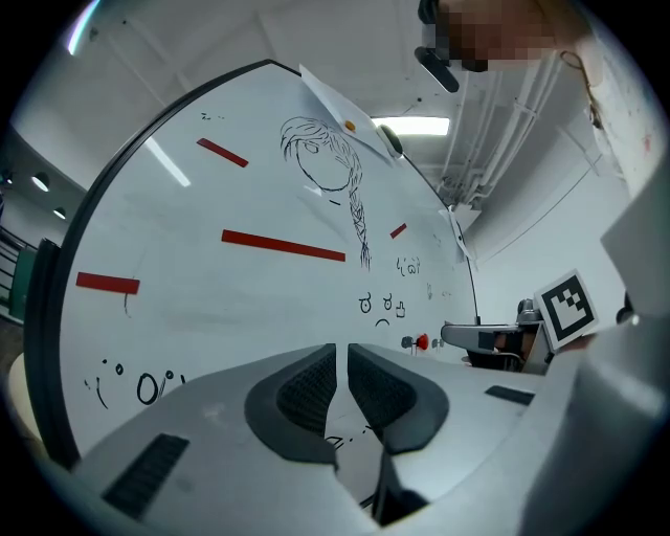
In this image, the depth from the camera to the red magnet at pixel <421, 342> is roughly 24.0 centimeters.
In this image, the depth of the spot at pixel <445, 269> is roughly 42.7 centimeters.
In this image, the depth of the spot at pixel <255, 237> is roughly 13.0 centimeters.
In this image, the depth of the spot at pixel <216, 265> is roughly 10.6 centimeters.
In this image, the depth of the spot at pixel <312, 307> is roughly 14.8 centimeters.
